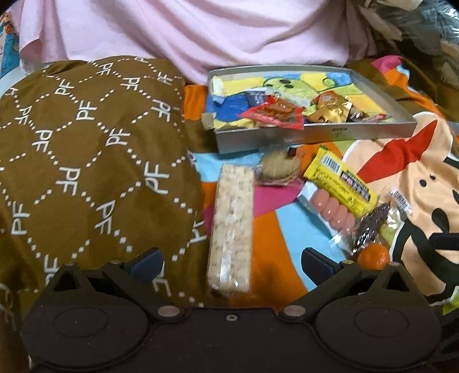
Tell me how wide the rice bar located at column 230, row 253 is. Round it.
3 cm
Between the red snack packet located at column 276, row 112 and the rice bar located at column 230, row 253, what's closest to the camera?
the rice bar
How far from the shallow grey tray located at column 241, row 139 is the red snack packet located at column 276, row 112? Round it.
7 cm
